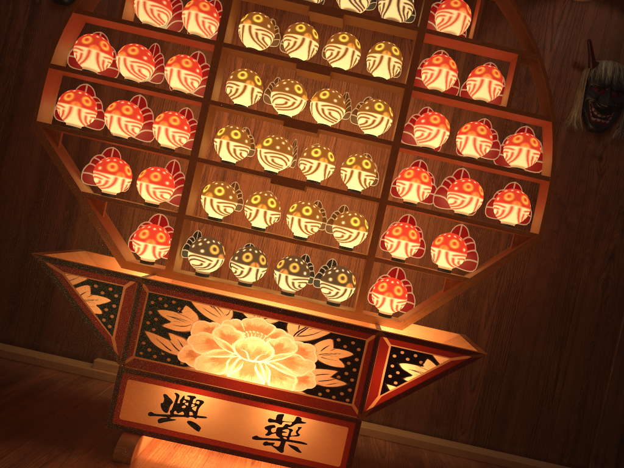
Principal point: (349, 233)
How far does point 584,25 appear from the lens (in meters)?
2.66

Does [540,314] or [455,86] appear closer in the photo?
[455,86]

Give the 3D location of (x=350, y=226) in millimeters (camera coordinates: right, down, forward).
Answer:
(4, -26, 2016)

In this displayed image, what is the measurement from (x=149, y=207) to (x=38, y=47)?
1270 millimetres

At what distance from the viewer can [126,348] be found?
190cm

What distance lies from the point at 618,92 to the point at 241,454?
2340 mm

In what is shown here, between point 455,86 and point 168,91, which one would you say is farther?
point 455,86

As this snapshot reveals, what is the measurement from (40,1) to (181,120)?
1.24 meters

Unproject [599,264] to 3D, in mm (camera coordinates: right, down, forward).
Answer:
(1238, 150, 2672)

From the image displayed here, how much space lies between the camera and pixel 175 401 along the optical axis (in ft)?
6.24

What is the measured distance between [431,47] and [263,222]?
4.24ft

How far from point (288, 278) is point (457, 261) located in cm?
64

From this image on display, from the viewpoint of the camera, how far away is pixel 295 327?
190cm

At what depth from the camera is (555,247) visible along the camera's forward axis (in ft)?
8.75

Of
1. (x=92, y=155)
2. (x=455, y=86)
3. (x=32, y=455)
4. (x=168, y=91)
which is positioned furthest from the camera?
(x=92, y=155)

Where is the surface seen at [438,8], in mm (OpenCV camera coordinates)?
(339, -860, 2058)

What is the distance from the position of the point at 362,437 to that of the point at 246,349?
946 mm

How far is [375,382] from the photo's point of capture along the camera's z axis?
6.27 feet

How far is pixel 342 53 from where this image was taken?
2015 mm

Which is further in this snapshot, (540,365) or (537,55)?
(540,365)

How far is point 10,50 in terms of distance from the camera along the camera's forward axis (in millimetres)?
2625

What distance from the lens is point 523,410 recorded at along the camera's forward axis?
2675 millimetres

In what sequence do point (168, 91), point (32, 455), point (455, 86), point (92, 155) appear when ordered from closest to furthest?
point (32, 455), point (168, 91), point (455, 86), point (92, 155)
